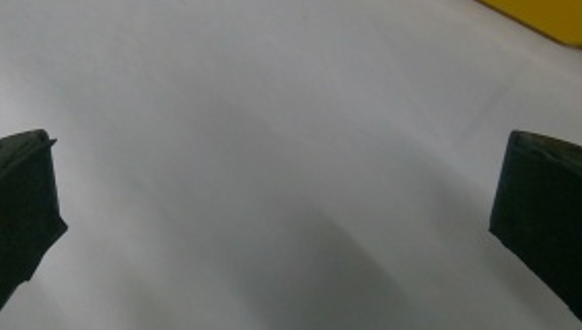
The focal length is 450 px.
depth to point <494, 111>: 15.3 centimeters.
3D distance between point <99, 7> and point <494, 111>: 14.4 centimeters.
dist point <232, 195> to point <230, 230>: 1.0 centimeters.
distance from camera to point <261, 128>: 14.0 centimeters.
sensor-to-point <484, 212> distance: 13.6 centimeters.
